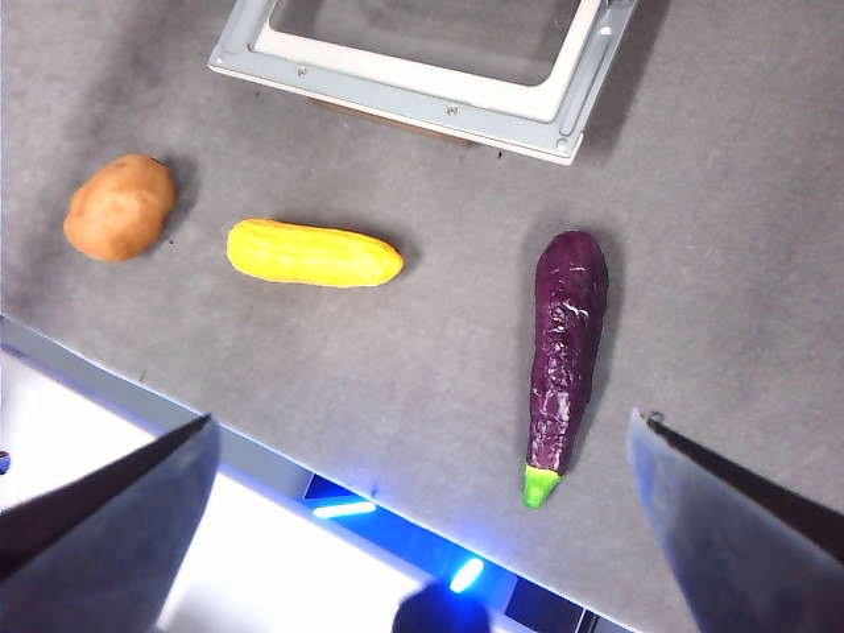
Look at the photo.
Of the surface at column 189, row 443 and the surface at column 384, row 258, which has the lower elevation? the surface at column 384, row 258
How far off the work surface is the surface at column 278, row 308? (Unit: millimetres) about 0 millimetres
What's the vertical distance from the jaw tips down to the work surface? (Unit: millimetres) about 259 millimetres
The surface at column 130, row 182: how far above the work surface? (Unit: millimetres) about 49 millimetres
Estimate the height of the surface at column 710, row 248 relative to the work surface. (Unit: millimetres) about 0 millimetres
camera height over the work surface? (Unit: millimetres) about 389 millimetres
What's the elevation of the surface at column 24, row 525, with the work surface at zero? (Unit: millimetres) about 336 millimetres
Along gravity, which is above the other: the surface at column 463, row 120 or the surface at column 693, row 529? the surface at column 693, row 529
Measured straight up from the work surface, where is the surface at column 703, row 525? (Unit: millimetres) about 292 millimetres
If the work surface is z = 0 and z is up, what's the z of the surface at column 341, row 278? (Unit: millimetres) about 31 millimetres
